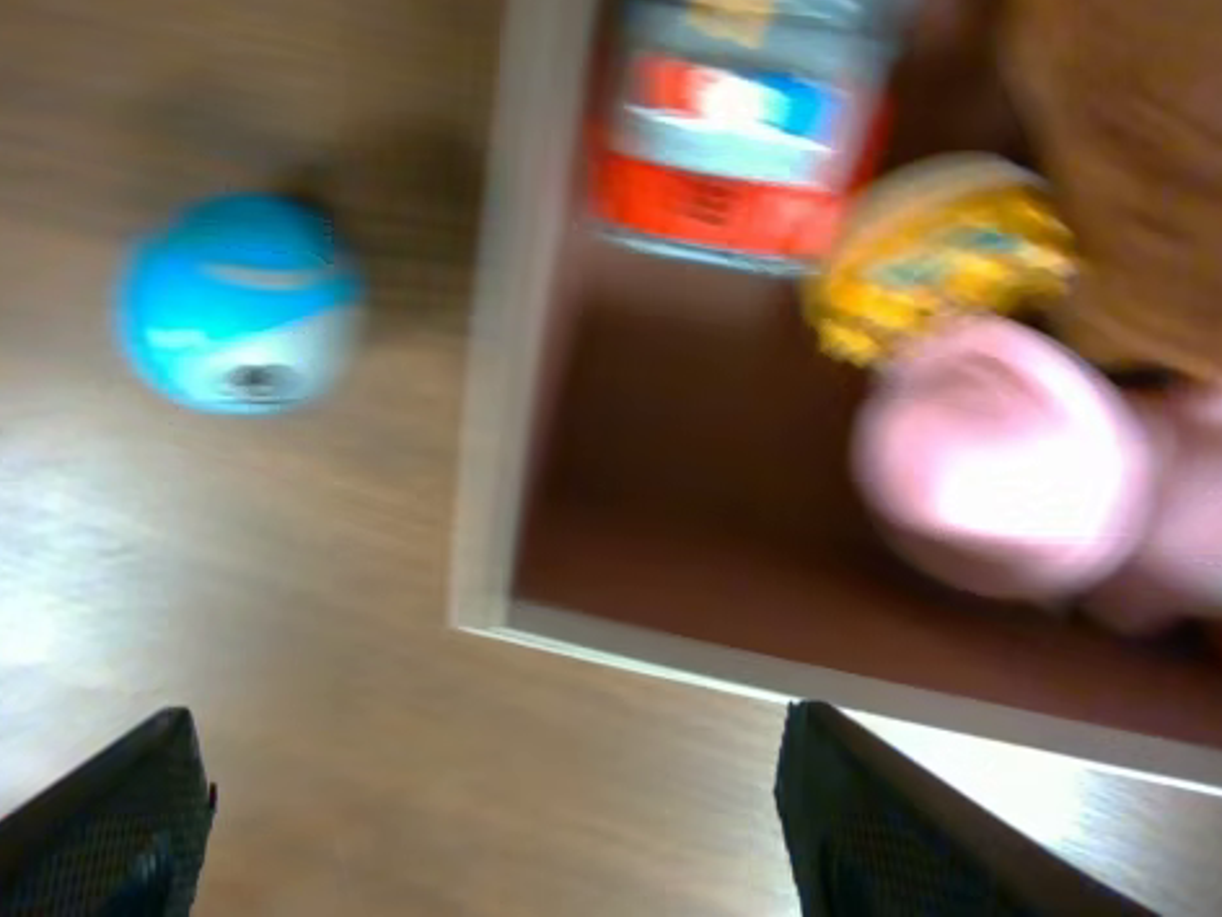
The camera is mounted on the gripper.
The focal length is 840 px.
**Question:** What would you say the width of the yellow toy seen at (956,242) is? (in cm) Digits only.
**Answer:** 3.4

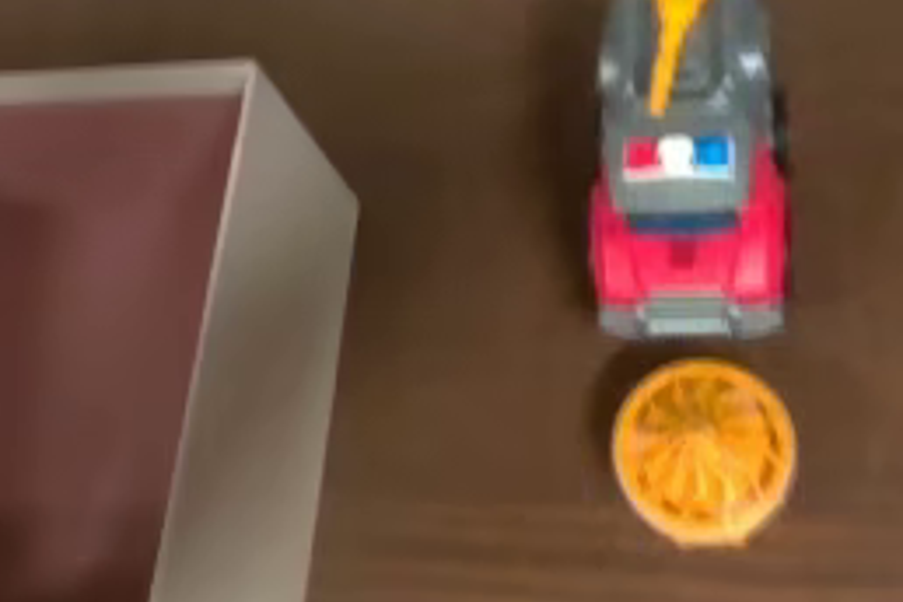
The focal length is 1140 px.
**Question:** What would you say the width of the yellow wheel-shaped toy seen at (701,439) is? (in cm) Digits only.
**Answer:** 5.1

